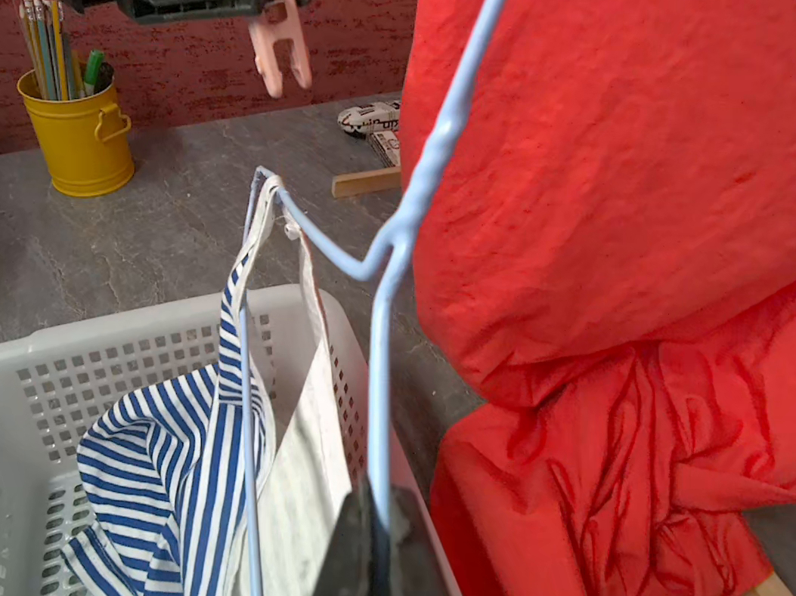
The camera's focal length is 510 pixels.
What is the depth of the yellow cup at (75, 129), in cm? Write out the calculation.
Actual size ≈ 9.3 cm
Edge pixels: (39, 143), (122, 112)
Apparent size = √((122 - 39)² + (143 - 112)²) = 89 px
Distance from the camera = focal length · actual size / apparent size = 510 · 9.3 / 89 = 53.3 cm
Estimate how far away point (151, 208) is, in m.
0.598
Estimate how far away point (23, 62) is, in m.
0.647
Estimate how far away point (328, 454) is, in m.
0.213
